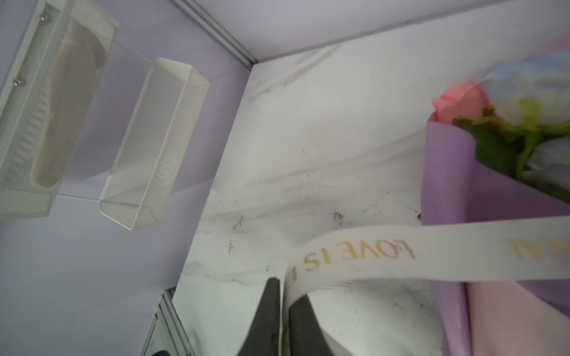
Input: Find the depth of the surface at column 392, row 130.
[1] 44 cm
[2] 30 cm
Output: [2] 30 cm
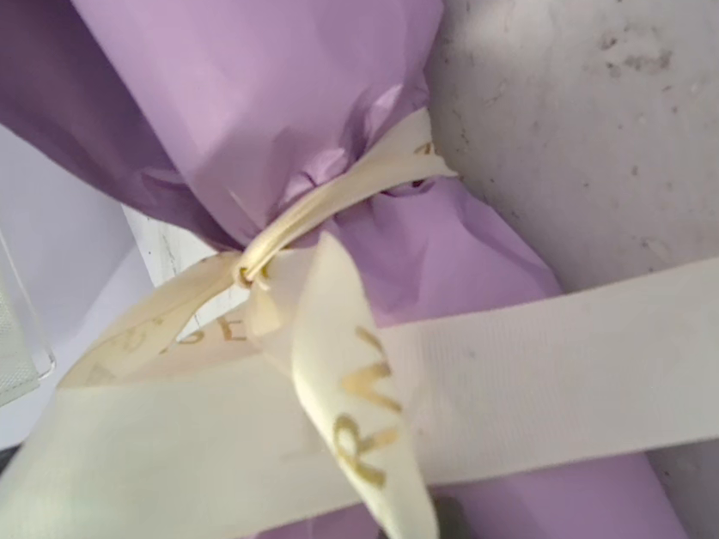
Input: Find the depth of the surface at column 2, row 353.
[1] 40 cm
[2] 58 cm
Output: [2] 58 cm
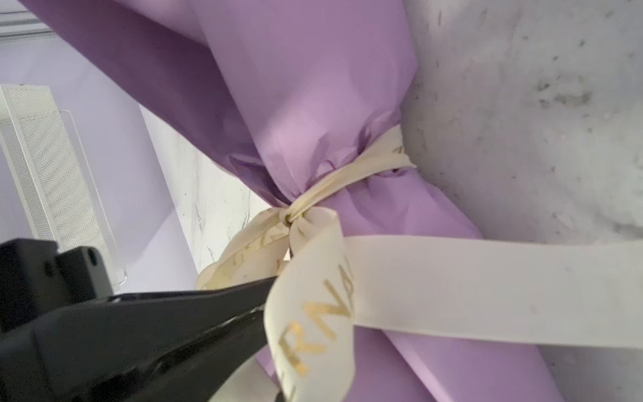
Input: Find the depth of the surface at column 461, row 17.
[1] 7 cm
[2] 13 cm
Output: [2] 13 cm
